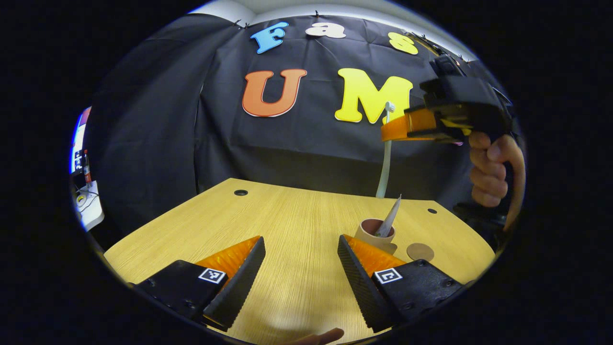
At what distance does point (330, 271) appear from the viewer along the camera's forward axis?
0.730 ft

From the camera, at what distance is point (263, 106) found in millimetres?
573

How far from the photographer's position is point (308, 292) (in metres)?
0.173

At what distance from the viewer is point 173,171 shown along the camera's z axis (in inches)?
18.93

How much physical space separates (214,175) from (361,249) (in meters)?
0.721

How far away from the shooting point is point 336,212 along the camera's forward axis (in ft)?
1.493

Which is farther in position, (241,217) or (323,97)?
(323,97)

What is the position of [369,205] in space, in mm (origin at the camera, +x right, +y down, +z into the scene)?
(243, 122, 531)

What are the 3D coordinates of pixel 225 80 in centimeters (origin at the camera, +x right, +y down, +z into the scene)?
(-37.4, -51.9, 51.7)

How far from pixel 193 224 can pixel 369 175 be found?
629mm

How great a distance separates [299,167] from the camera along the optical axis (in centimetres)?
61.4

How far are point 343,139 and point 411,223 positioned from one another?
0.423 metres

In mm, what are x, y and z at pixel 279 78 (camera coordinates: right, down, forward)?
(-112, -497, 541)

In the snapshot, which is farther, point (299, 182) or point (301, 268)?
point (299, 182)

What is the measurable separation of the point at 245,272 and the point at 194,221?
315 mm

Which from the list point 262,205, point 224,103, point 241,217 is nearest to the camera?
point 241,217

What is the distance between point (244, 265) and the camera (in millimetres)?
85

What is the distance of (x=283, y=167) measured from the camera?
620mm

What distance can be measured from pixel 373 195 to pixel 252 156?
55.1cm

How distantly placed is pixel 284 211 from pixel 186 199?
0.517 metres

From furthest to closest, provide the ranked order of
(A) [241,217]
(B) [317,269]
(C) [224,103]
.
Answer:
(C) [224,103]
(A) [241,217]
(B) [317,269]

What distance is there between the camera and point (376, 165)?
0.570 m
